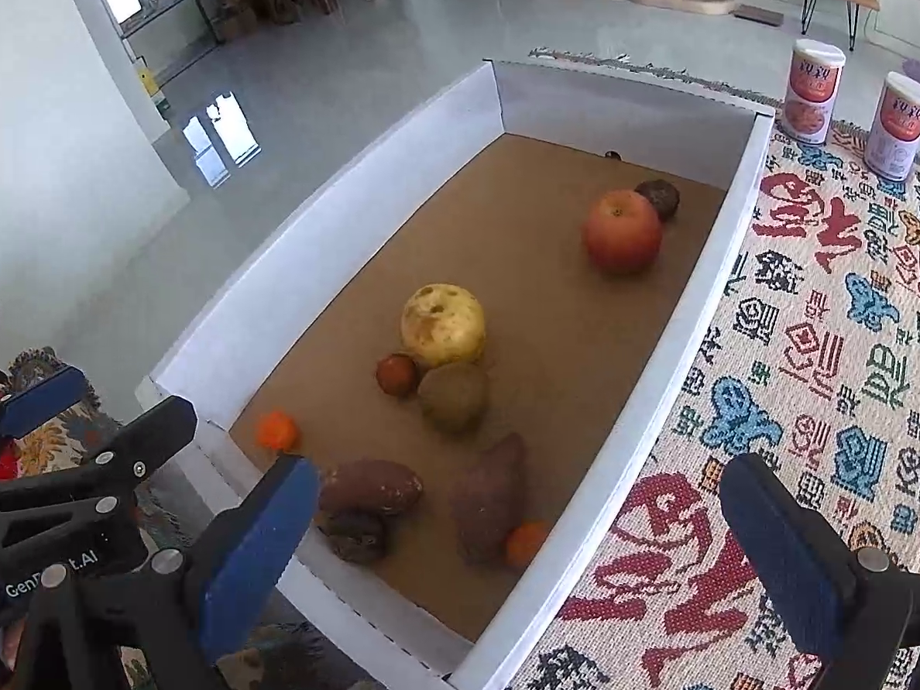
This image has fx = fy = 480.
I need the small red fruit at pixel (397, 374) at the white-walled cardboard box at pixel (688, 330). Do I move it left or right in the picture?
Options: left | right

right

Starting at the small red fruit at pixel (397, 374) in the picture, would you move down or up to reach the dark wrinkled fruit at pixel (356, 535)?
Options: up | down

down

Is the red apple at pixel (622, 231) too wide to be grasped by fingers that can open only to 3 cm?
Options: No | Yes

Yes

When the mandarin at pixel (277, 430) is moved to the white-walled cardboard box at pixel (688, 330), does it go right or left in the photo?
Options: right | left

right

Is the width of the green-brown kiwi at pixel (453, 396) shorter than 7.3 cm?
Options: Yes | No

Yes

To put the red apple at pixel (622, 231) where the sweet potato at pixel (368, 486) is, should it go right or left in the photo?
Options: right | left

left

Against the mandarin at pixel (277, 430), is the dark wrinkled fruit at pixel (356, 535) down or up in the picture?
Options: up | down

down

